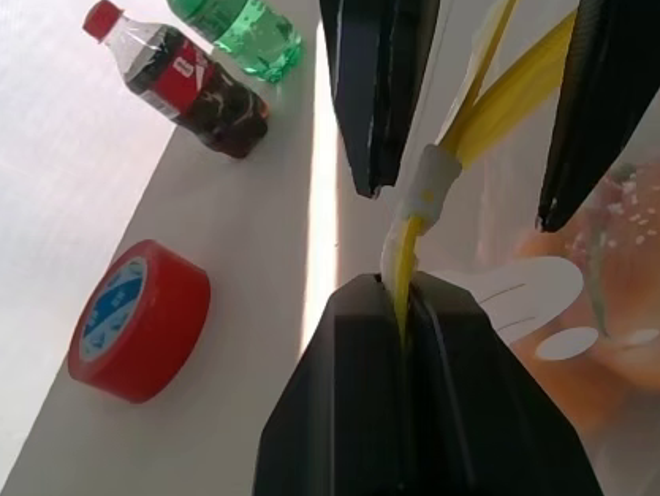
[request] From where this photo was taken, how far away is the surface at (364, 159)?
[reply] It's 9 cm away.
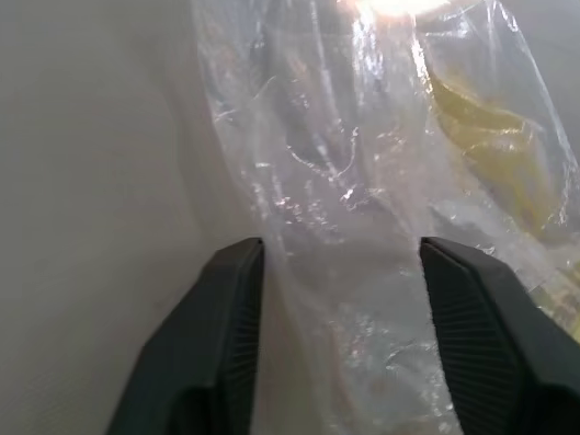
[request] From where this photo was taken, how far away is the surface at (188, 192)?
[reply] It's 11 cm away.
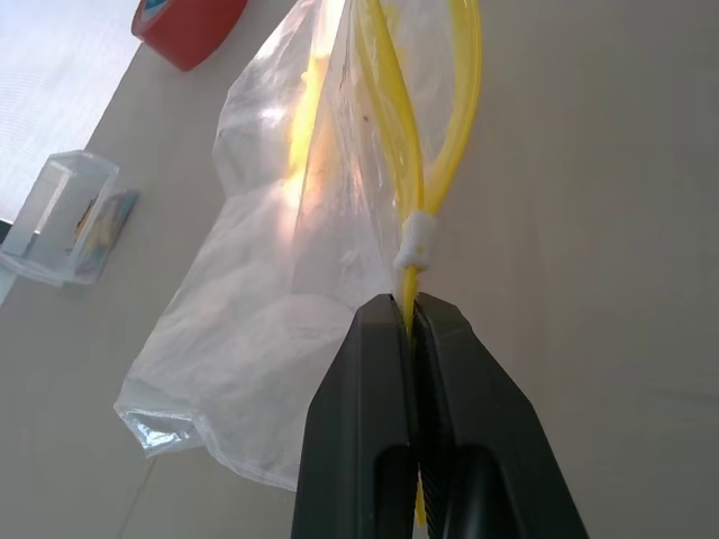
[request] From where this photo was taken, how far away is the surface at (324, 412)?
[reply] It's 7 cm away.
